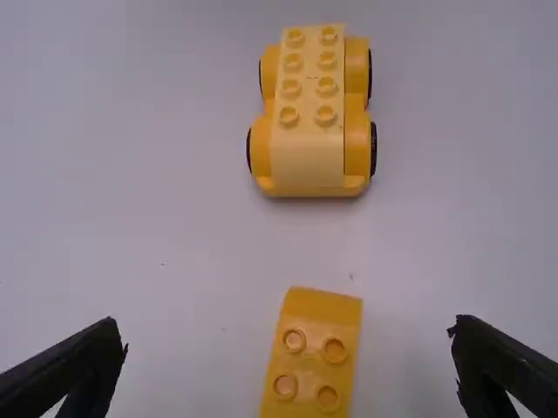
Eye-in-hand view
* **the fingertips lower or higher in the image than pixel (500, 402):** higher
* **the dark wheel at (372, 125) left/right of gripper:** right
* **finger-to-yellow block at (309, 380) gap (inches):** 1.5
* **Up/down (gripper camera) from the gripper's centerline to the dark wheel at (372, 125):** up
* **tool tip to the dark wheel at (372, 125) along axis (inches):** 3.4
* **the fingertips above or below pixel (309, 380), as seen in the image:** above
